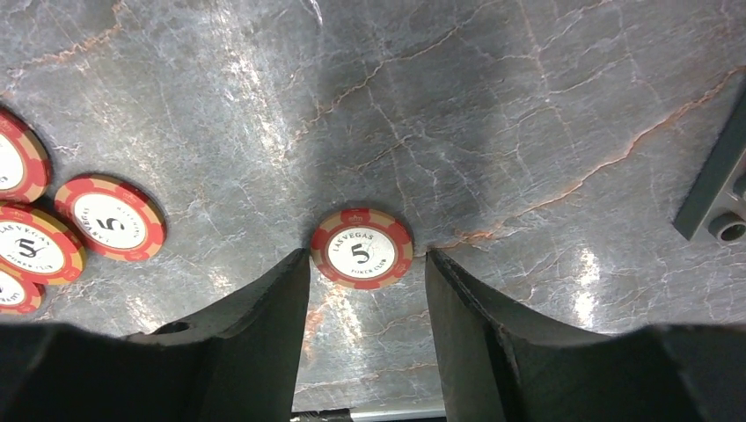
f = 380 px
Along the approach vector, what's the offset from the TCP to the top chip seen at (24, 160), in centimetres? Approx. 1.3 cm.
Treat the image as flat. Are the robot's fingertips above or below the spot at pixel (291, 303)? Above.
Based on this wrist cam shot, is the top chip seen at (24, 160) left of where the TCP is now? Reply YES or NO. YES.
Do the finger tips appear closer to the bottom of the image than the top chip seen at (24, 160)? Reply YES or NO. YES.
